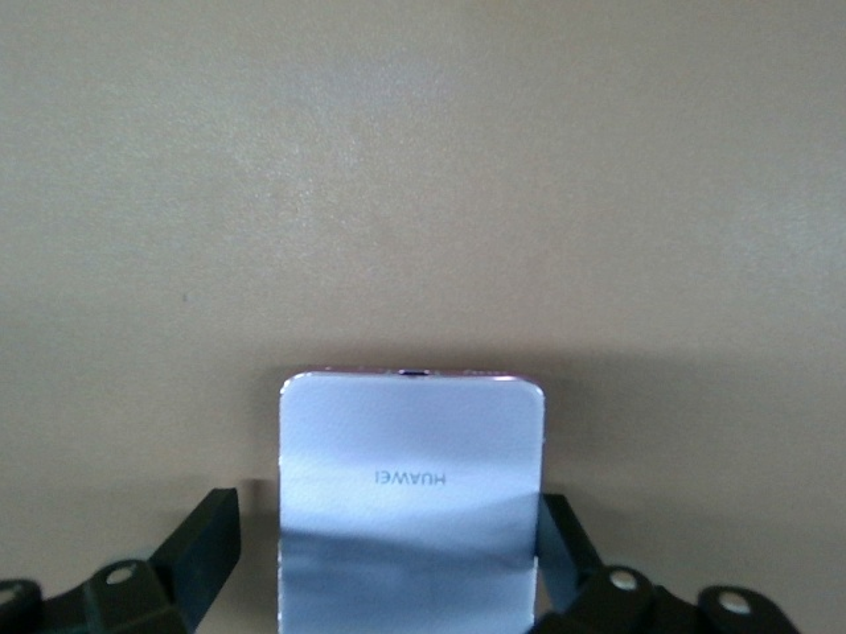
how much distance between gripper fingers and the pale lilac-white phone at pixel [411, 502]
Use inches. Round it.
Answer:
1 inch
